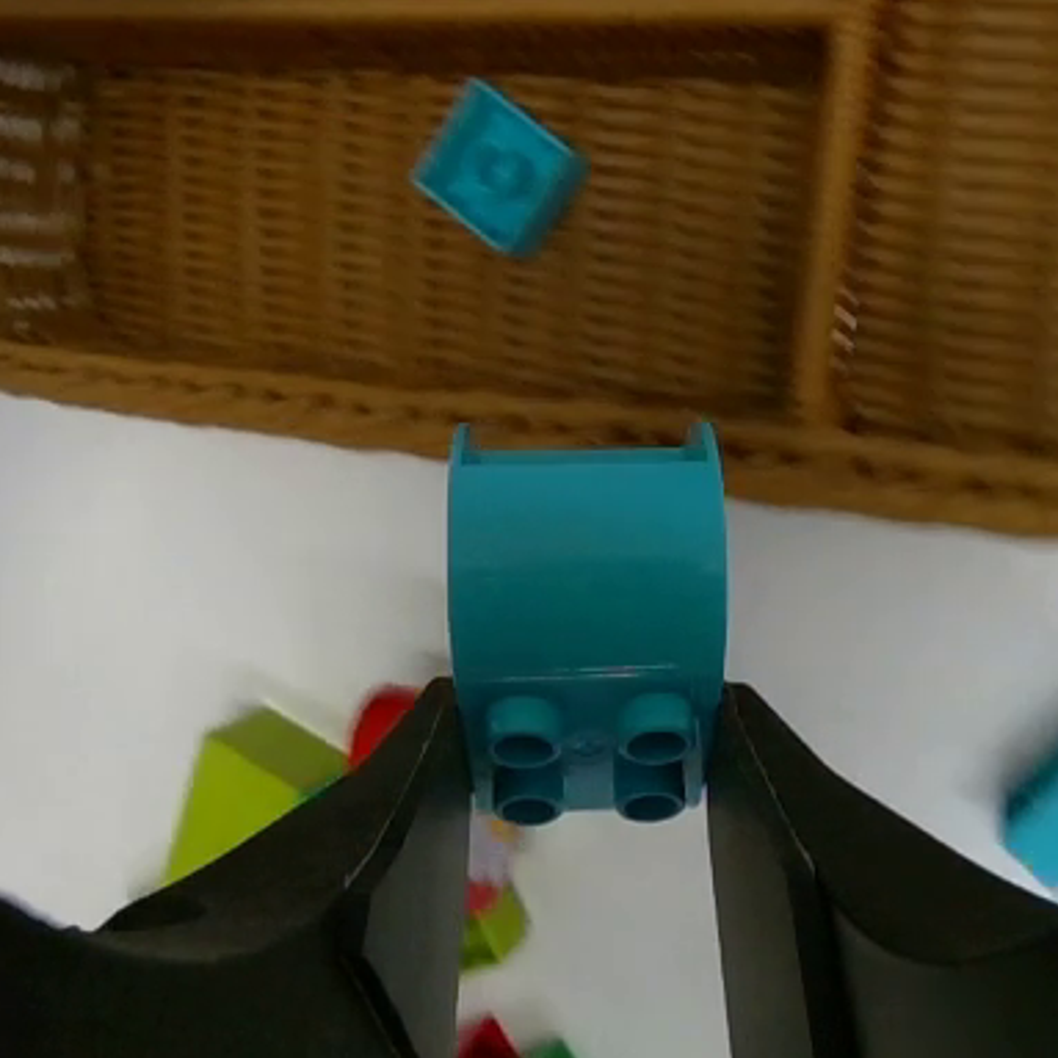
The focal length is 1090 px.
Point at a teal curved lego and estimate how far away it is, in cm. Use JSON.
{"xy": [587, 553], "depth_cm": 13.1}
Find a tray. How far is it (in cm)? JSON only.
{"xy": [1028, 203], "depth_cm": 26.0}
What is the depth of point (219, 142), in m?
0.335
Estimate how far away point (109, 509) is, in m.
0.382
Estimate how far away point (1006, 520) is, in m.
0.221
